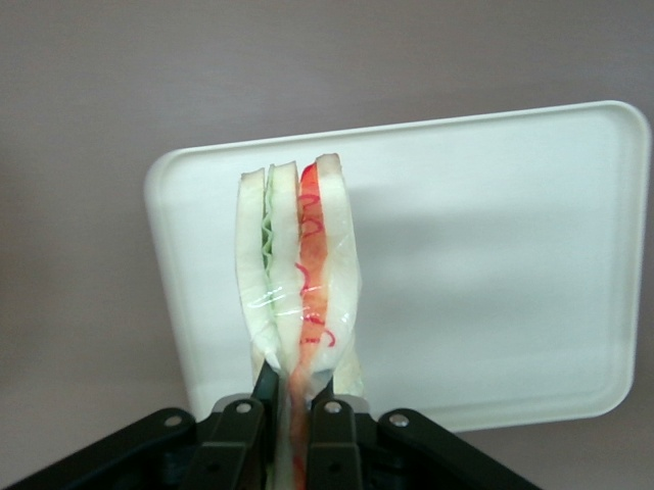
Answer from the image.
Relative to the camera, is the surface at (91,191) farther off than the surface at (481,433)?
Nope
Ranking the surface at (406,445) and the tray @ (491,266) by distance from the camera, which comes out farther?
The tray @ (491,266)
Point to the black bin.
No black bin in view
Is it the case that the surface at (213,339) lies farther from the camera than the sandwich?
Yep
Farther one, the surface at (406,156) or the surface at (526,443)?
The surface at (526,443)
